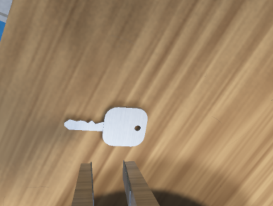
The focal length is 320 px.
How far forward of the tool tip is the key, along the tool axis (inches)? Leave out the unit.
1.8
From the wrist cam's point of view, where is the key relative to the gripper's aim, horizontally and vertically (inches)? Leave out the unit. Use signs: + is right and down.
0.4, -0.1
